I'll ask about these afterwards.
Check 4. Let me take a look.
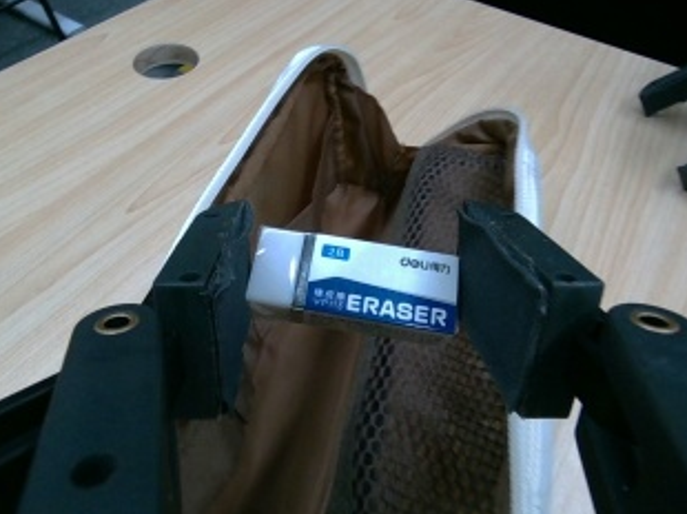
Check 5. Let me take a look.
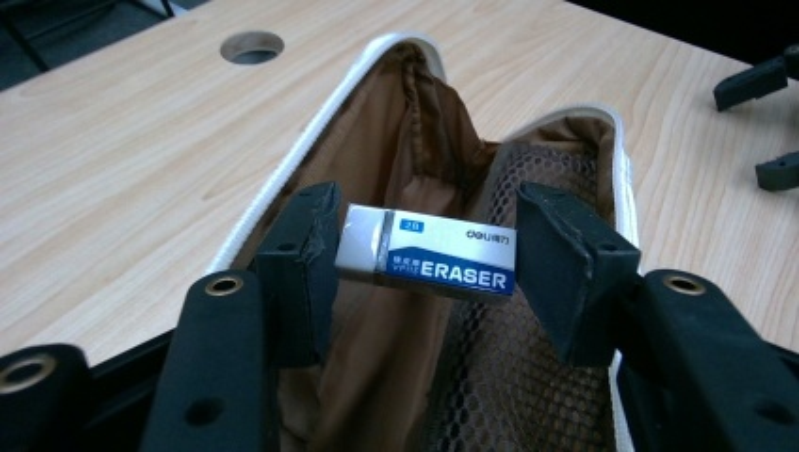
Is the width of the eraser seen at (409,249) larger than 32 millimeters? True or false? false
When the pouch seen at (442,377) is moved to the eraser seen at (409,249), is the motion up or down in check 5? up
